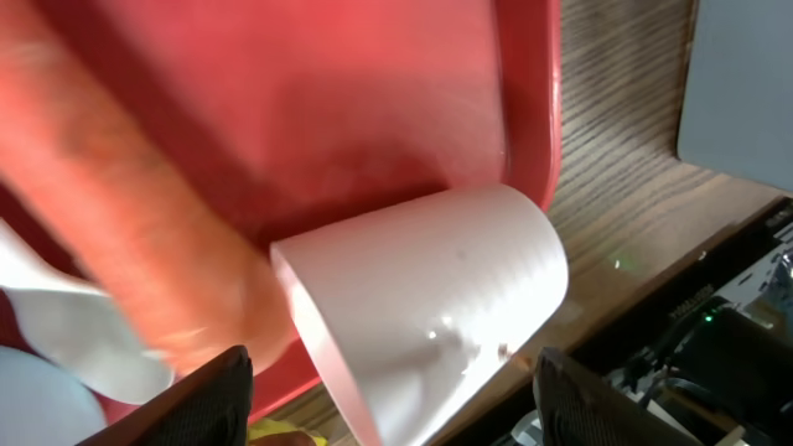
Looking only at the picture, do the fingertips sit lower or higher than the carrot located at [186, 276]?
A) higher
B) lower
B) lower
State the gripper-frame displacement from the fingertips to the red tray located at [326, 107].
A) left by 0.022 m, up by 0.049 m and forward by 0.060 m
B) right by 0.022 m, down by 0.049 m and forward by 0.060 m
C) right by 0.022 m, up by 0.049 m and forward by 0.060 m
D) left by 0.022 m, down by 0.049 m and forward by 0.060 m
A) left by 0.022 m, up by 0.049 m and forward by 0.060 m
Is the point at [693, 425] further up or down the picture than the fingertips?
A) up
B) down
B) down
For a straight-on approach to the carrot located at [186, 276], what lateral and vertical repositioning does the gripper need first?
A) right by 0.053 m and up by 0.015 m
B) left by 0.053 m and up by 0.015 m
B) left by 0.053 m and up by 0.015 m
